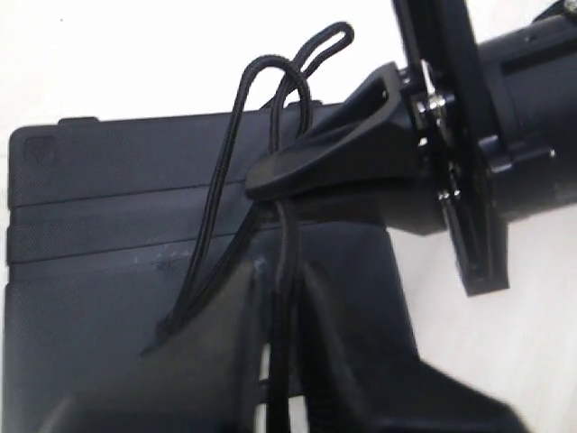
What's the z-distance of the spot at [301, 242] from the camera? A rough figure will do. 0.32 m
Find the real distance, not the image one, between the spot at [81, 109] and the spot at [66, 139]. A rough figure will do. 0.08 m
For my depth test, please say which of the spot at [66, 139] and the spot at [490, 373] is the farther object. The spot at [490, 373]
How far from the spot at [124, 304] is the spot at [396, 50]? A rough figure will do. 0.36 m
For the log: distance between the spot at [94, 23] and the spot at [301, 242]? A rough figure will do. 0.29 m
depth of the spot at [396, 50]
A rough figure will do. 0.47 m
